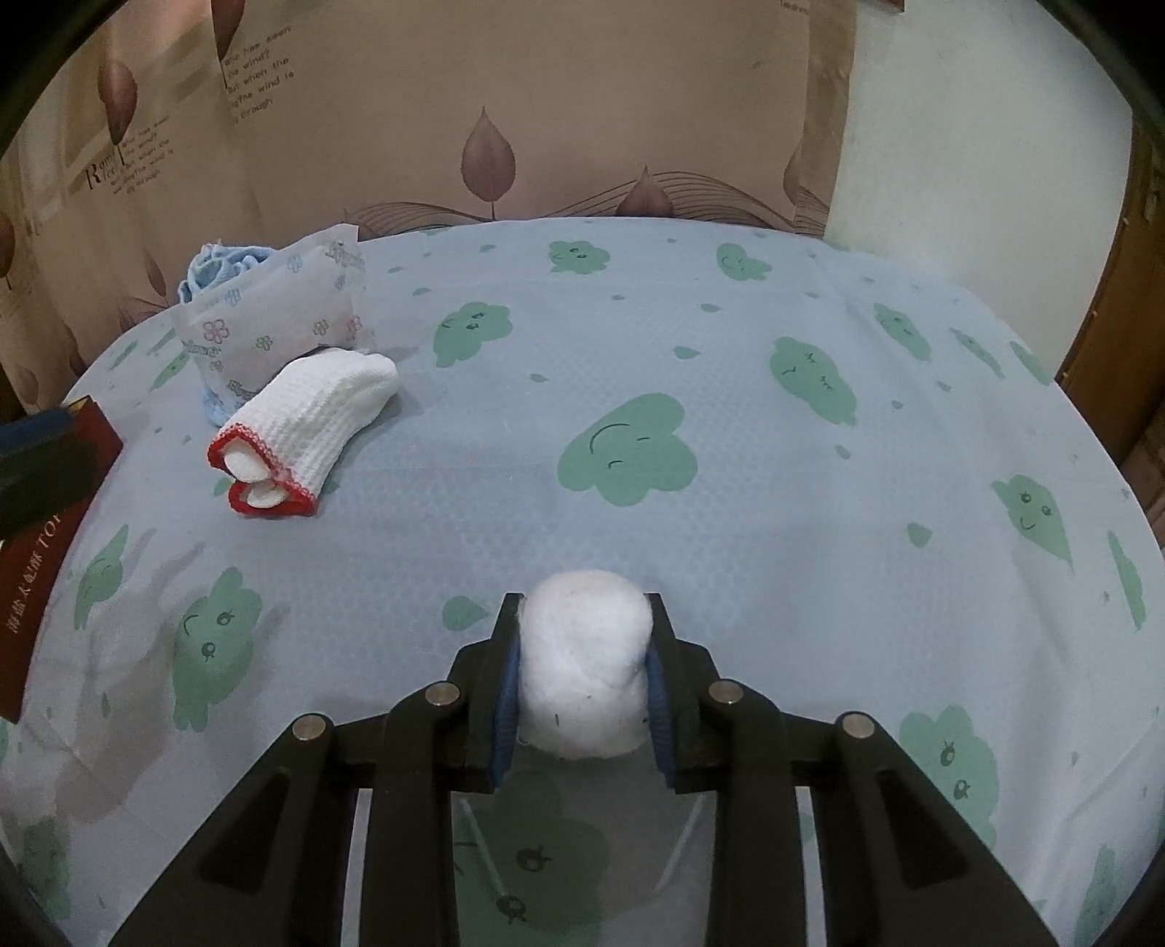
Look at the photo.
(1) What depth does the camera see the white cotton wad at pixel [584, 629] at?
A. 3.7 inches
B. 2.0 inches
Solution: A
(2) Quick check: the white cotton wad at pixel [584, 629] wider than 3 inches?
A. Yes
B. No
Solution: B
